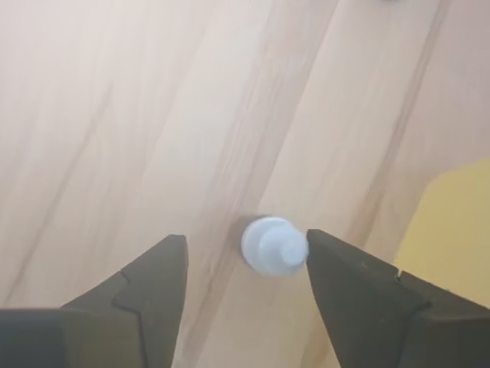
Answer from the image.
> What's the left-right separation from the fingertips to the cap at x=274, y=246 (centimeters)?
right: 0.5
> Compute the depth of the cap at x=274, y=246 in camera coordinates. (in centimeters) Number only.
8.6
